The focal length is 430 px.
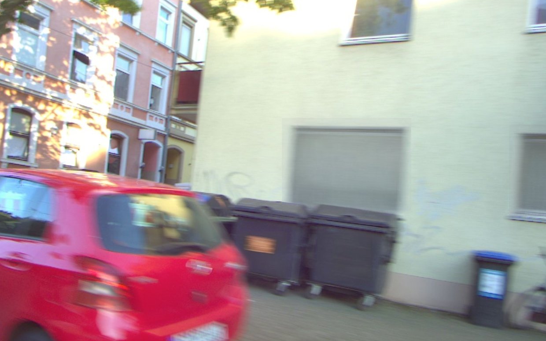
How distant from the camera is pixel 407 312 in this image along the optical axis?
22.2 ft

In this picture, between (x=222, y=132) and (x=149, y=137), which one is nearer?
(x=222, y=132)

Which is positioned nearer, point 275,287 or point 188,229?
point 188,229

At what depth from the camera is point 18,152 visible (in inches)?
699

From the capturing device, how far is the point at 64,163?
21.1 m

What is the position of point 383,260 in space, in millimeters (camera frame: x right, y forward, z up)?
(1632, 6369, -1277)

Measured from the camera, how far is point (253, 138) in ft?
29.1

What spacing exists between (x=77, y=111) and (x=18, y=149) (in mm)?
3209

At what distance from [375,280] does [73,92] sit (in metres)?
17.8

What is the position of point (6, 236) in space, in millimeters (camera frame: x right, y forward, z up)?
(-1883, 2971, -444)

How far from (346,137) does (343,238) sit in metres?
2.25

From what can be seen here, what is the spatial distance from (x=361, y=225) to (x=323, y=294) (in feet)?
4.99

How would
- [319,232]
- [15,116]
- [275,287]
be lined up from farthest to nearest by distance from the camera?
1. [15,116]
2. [275,287]
3. [319,232]

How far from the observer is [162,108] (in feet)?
82.6

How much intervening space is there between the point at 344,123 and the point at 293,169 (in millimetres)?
1266

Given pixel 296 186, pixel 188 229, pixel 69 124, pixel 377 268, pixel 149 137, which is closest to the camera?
pixel 188 229

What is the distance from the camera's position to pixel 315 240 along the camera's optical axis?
682 cm

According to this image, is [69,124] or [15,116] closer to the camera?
[15,116]

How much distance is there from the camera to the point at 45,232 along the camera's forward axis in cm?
306

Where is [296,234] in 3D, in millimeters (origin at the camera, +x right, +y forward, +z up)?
(374, 6716, -966)

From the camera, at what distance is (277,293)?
685 centimetres

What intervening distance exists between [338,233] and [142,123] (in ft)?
63.0

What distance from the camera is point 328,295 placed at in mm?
7282
